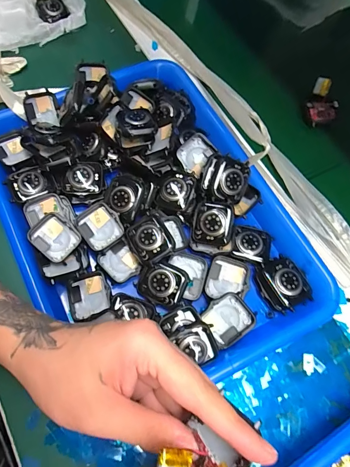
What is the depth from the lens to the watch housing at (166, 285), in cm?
30.0
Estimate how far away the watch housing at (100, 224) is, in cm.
31.5
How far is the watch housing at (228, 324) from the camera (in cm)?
29.3
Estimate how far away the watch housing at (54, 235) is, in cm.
30.5
